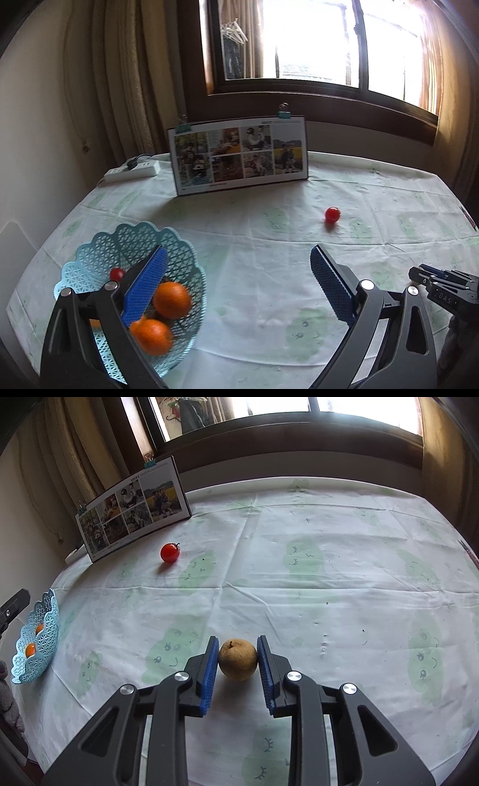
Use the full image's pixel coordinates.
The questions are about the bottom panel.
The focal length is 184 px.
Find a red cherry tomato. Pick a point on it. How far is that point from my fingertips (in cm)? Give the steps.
Where the fingertips would meet: pixel (239, 644), depth ≈ 12.9 cm
Red cherry tomato: pixel (169, 552), depth ≈ 23.4 cm
Forward = object depth − fingertip depth = 23.4 − 12.9 = 10.5 cm
Right of the fingertips ≈ -9.4 cm
Down from the fingertips ≈ -9.3 cm
Total distance = √(forward² + right² + down²) = √(10.5² + (-9.4)² + (-9.3)²) = 16.9 cm
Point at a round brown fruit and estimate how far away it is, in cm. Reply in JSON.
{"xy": [237, 660], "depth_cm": 10.4}
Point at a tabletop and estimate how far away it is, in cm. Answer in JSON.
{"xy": [329, 564], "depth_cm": 17.3}
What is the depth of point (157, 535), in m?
0.33
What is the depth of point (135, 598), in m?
0.21
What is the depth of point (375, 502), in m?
0.24
